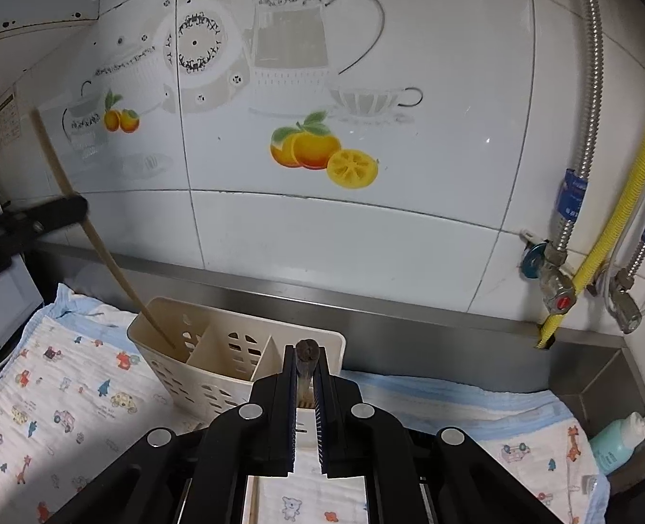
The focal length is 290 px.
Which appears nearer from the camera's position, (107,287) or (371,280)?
(371,280)

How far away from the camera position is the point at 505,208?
0.24m

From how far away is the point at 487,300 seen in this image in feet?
0.98

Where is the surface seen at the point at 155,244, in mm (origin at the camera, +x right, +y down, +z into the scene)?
(-227, -27, 354)

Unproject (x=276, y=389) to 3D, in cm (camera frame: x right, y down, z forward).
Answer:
(-1.4, 4.1, 8.6)

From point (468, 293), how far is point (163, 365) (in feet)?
1.06

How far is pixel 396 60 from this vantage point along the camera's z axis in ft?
0.63

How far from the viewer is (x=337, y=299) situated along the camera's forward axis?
326 millimetres

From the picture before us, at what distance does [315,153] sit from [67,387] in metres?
0.47

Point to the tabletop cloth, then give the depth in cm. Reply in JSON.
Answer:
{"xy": [64, 386], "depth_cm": 28.2}

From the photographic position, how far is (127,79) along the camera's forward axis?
22.6 cm

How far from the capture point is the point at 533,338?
285mm

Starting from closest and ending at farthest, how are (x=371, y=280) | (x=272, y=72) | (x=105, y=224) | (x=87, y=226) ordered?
1. (x=87, y=226)
2. (x=272, y=72)
3. (x=371, y=280)
4. (x=105, y=224)

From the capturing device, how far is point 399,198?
0.26 metres

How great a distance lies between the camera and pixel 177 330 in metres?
0.28

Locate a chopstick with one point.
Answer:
(107, 256)

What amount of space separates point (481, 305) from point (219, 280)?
315mm

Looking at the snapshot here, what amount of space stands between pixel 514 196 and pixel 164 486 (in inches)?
12.15

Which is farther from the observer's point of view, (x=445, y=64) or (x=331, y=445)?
(x=445, y=64)
